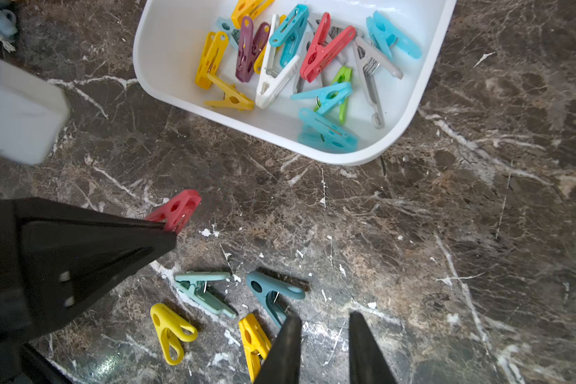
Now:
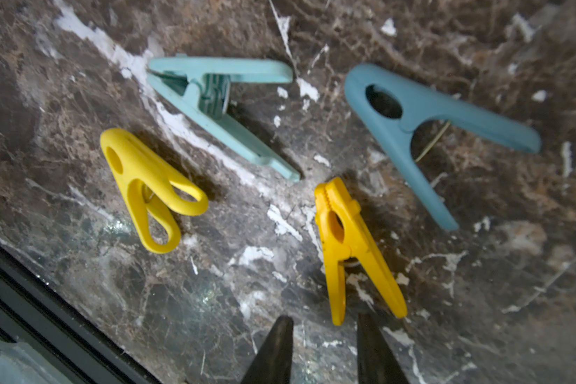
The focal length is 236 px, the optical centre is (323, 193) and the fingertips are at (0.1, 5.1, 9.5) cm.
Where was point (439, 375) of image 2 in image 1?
out of view
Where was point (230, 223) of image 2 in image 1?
[208, 342]
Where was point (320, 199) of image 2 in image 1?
[241, 325]
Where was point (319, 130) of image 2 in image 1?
[242, 293]
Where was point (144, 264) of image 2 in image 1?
[162, 376]
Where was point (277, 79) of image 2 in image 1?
[223, 278]
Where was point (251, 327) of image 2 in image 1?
out of view
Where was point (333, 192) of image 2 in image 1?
[245, 321]
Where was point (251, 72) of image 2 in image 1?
[214, 278]
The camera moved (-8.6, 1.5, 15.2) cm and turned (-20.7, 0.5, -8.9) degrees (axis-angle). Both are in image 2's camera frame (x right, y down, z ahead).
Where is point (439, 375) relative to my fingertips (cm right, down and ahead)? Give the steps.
Match in image 1: out of view, so can't triangulate
Depth by eye ≈ 10.2 cm
Right of the camera ≈ 5.0 cm
Down from the camera ≈ 7.4 cm
Offset = (right, down, depth) − fingertips = (5.0, 7.4, 10.2) − (0.1, 5.1, 9.5) = (4.9, 2.3, 0.7) cm
Would the fingertips close on that exact spot? no
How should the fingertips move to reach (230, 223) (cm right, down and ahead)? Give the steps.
Match in image 1: (208, 342)
Lens distortion: small
Corrected for the turn = (208, 342) rotated by (20.7, -0.5, 8.9) degrees = (207, 226)
Shift in x = 207 − 230 = -23 px
Pixels from centre = 207 − 323 = -116 px
Depth = (focal length × move right − pixels from centre × move ahead) / shift = (236 × (-8.6) − (-116) × 15.2) / (-23) = (-2029.6 − (-1763.2)) / (-23) = -266.4 / (-23) = 11.6 cm
Right of the camera = (x − centre x) × depth / focal length = (230 − 323) × 11.6 / 236 = -4.6 cm
Down from the camera = (y − centre y) × depth / focal length = (223 − 193) × 11.6 / 236 = 1.5 cm
Offset = (right, down, depth) − fingertips = (-4.6, 1.5, 11.6) − (0.1, 5.1, 9.5) = (-4.7, -3.6, 2.1) cm
Would the fingertips close on that exact spot? no
